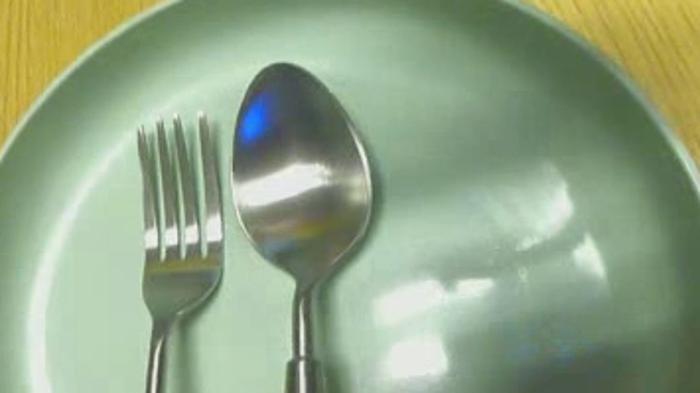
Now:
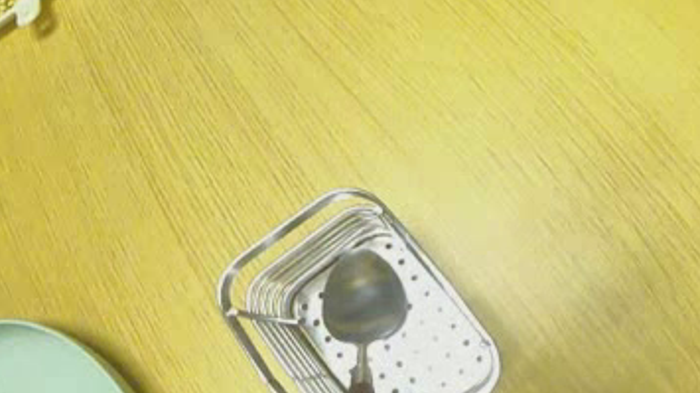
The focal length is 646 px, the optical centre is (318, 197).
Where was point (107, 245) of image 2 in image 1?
out of view
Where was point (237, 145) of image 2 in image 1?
out of view
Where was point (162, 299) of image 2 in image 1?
out of view
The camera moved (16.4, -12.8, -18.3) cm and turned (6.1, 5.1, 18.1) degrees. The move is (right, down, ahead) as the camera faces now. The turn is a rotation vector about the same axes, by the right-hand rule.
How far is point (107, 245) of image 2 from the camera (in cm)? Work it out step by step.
In image 1: out of view, so can't triangulate
Depth ≈ 37.4 cm
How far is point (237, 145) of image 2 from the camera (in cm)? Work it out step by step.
In image 1: out of view, so can't triangulate
Depth ≈ 37.4 cm
